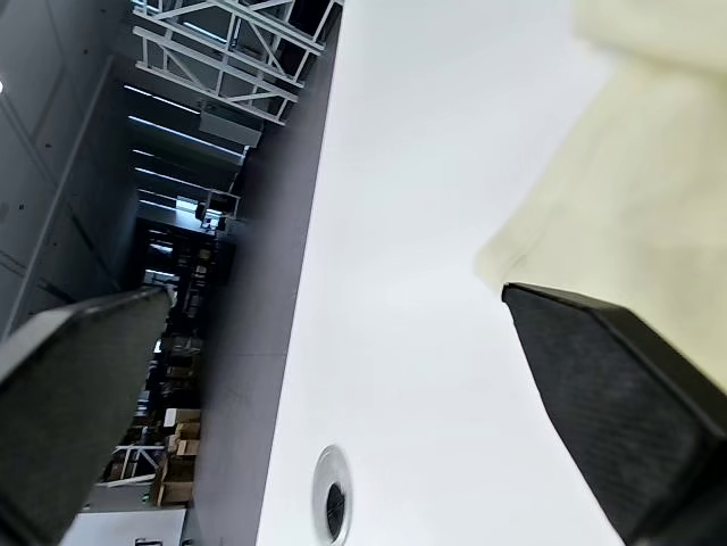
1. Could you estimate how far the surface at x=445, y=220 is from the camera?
Approx. 27.2 cm
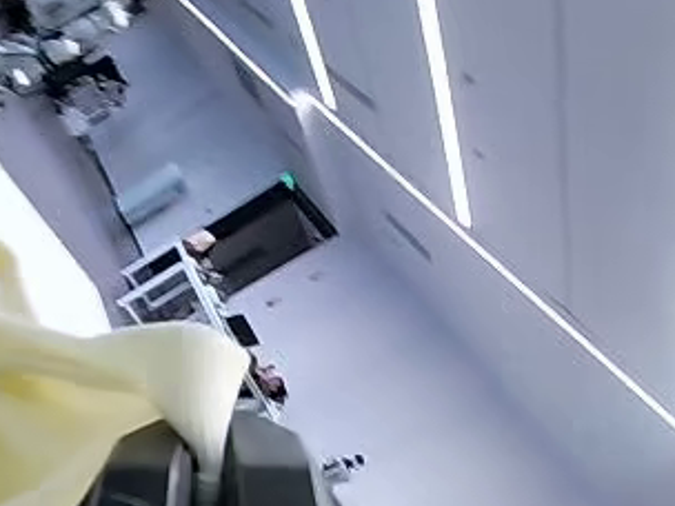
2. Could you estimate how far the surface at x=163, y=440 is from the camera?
Approx. 7.8 cm
